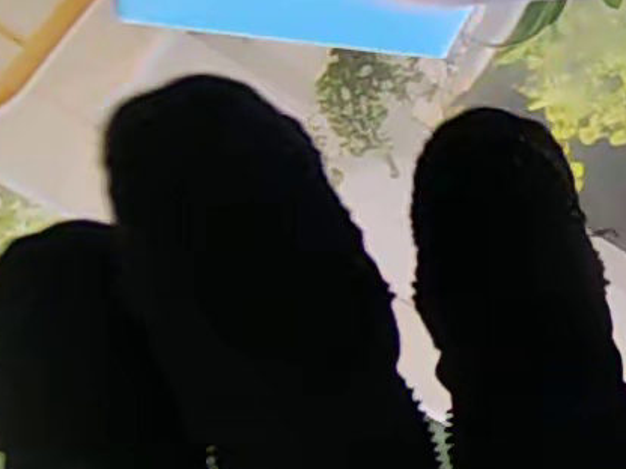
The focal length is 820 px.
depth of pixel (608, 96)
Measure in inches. It's about 17.3 in away.
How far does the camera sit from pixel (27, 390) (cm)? The depth is 9.7 cm.
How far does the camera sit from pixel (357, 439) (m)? Pixel (357, 439) sits about 0.087 m away.
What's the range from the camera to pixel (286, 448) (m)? Roughly 0.086 m.
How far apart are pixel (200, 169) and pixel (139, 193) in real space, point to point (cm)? About 0.7 cm apart.
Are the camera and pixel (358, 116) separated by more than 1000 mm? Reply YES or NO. NO.
